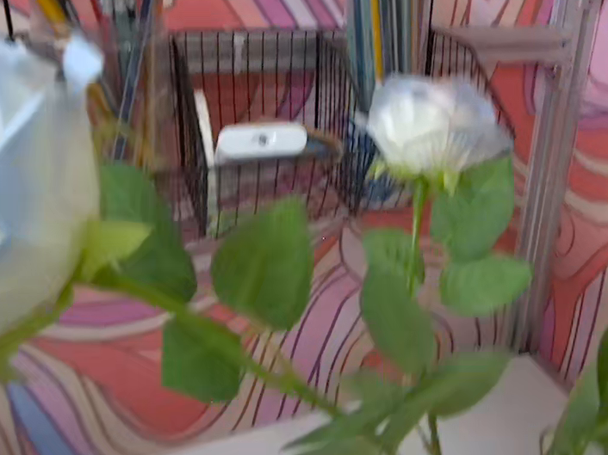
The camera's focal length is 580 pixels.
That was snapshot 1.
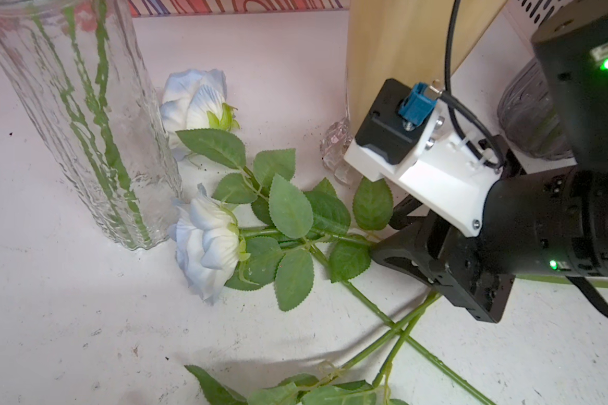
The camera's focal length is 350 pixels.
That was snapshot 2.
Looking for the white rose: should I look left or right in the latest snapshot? left
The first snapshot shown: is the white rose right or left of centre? right
